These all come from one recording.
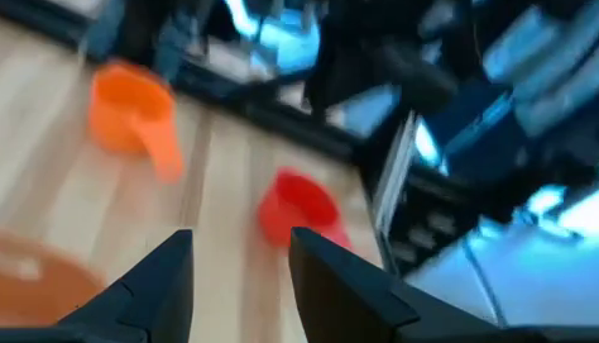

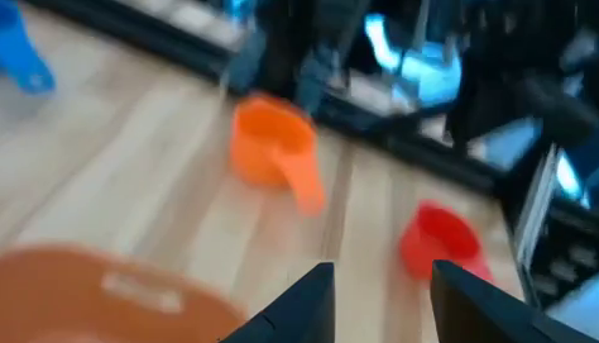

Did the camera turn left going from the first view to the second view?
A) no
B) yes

B

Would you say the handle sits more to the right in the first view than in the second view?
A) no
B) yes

A

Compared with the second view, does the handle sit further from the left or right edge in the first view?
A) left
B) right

B

